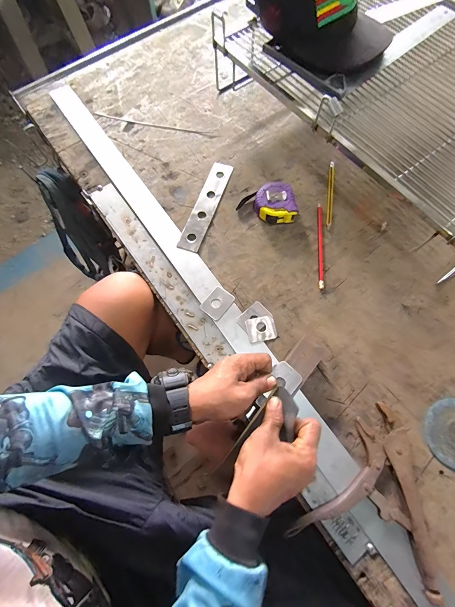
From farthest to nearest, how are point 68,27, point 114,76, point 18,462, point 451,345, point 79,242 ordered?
point 68,27
point 79,242
point 114,76
point 451,345
point 18,462

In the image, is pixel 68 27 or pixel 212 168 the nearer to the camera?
pixel 212 168

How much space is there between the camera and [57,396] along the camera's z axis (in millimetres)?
306

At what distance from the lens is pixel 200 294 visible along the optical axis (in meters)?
0.461

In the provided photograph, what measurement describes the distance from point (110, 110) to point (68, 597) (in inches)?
31.26

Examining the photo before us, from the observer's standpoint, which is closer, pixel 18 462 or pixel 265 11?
pixel 18 462

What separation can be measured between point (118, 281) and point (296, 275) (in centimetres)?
29.4

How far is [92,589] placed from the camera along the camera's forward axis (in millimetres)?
296

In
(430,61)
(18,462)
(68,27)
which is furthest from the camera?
(68,27)

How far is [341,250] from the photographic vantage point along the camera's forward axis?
19.27 inches

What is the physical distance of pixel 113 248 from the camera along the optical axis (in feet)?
3.271

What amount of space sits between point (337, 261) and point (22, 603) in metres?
0.548

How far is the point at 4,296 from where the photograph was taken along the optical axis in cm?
130.6

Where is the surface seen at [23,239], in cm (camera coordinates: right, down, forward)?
(-106.2, -33.1, 145.2)

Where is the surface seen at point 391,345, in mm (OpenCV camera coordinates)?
(256, 65, 436)

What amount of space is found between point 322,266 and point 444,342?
0.219 meters

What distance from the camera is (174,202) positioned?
532 millimetres

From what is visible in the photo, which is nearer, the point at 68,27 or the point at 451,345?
the point at 451,345

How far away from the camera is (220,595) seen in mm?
251

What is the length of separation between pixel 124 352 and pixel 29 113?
0.616 m

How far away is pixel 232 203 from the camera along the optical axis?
20.80 inches

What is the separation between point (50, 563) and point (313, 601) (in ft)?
1.051

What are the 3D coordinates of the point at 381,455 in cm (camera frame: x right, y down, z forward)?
(20.7, 20.5, 37.6)
